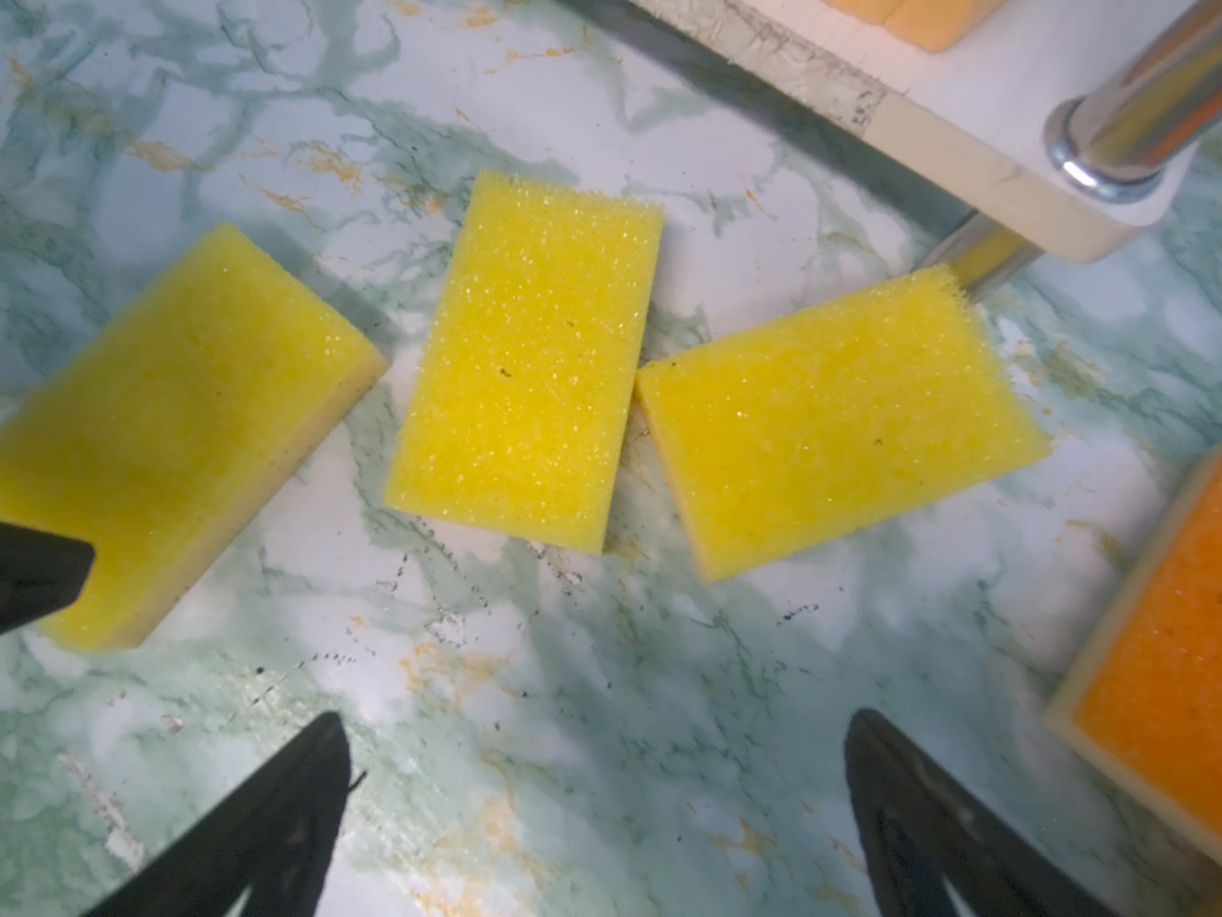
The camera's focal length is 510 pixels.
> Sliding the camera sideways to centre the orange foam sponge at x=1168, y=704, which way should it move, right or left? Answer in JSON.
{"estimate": "right"}
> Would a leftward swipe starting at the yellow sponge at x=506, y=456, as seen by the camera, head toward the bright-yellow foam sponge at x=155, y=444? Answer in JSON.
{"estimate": "yes"}
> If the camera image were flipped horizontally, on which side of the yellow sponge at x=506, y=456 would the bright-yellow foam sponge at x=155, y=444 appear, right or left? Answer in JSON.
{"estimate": "right"}
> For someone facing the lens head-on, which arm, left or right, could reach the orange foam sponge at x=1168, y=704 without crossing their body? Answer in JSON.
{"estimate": "left"}
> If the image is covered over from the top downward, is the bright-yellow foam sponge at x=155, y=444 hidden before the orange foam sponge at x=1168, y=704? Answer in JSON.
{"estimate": "yes"}
